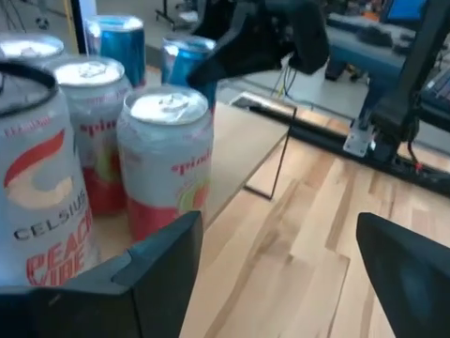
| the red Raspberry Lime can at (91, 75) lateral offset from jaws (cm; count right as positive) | -12.5 |
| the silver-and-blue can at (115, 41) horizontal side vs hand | left |
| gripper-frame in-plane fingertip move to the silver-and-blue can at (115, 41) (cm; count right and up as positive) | (-13.0, 7.2) |
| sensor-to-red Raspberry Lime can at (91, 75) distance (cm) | 21.4 |
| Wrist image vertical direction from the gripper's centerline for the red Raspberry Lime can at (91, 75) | up |
